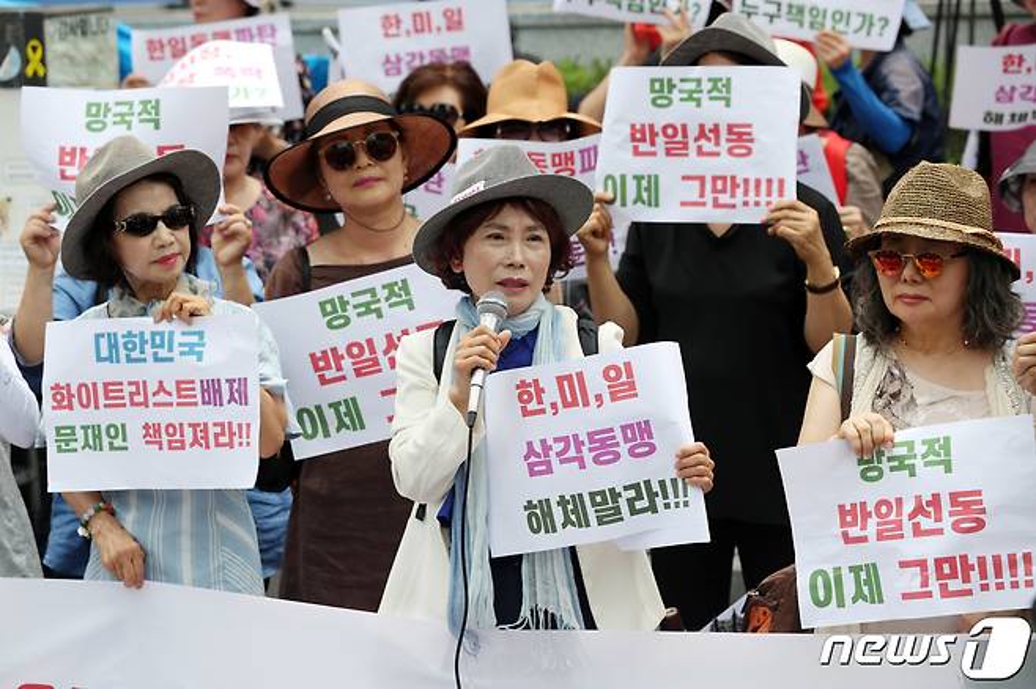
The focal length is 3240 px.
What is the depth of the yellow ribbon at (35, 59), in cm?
1319.2
